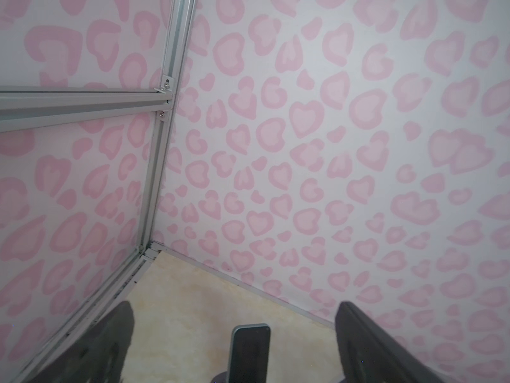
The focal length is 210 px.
the phone at [249, 351] up/down from approach axis (gripper frame) (mm; positive means up) = -280
camera range to the phone at [249, 351] (mm) = 341
sideways alignment to the phone at [249, 351] (mm; positive means right) = +23
